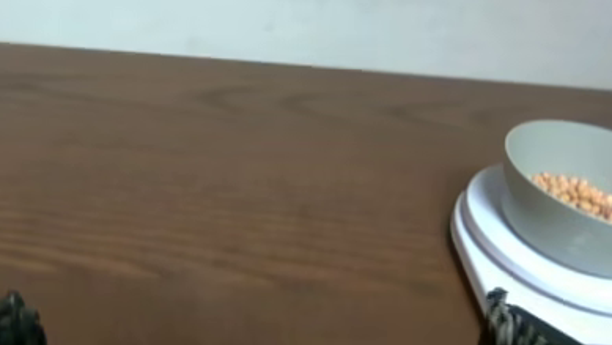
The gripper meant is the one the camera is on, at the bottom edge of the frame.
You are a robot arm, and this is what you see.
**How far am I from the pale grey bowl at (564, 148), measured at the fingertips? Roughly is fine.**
34 centimeters

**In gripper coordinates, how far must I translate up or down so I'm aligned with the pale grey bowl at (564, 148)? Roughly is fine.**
down by 8 centimeters

